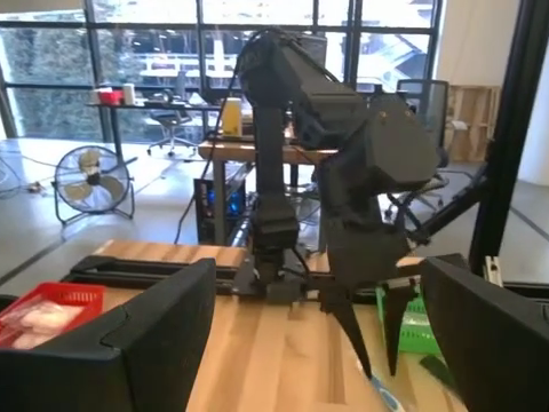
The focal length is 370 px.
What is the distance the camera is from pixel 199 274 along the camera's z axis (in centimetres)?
9.1

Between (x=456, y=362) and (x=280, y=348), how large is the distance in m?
0.497

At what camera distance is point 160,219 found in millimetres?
3101

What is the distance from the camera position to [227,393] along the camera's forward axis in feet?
1.554

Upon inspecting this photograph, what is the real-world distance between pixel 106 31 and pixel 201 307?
16.114ft

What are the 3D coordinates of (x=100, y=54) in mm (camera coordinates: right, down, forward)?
(-1978, -1722, 4292)

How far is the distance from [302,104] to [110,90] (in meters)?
4.076

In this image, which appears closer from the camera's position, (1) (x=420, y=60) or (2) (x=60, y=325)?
(2) (x=60, y=325)

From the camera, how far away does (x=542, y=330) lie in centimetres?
6.2

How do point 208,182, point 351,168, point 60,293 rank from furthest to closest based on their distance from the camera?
point 208,182
point 60,293
point 351,168

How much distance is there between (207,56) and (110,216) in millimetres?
2061

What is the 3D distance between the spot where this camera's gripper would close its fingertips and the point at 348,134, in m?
0.259

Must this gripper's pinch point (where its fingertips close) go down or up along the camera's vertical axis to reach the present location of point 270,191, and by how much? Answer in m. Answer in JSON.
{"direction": "up", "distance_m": 0.043}

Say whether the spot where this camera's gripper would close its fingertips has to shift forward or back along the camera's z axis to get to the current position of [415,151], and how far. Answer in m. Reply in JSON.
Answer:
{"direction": "forward", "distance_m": 0.180}

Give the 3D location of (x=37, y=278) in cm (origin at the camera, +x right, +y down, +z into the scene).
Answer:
(-143.1, 44.0, 228.3)

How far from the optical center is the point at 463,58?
12.052 ft

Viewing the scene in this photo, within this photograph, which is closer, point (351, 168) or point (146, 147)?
point (351, 168)

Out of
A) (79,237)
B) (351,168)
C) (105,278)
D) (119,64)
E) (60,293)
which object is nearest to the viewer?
(351,168)

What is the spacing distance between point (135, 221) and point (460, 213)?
288.9 cm

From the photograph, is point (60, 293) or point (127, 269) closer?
point (60, 293)

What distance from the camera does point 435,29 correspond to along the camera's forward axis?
3645 millimetres

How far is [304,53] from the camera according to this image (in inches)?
17.94

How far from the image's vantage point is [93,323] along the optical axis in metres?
0.066

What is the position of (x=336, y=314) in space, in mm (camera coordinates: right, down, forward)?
(57, 99, 336)

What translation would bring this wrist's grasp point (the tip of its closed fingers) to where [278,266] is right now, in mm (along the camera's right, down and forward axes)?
(-8, 86, 546)

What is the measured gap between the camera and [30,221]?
10.066 ft

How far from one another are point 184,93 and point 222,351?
13.122 ft
